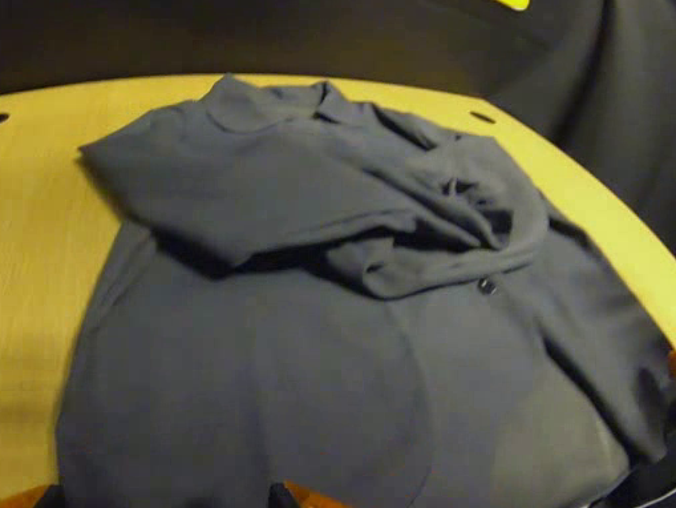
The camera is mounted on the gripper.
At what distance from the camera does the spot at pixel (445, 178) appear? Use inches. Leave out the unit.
16.5
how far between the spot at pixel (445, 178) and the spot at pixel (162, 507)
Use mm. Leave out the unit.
391
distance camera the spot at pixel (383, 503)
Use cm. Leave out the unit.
18.3
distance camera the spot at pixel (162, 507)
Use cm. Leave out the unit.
14.9
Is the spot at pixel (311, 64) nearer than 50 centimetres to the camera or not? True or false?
false
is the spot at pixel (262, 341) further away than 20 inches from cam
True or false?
false
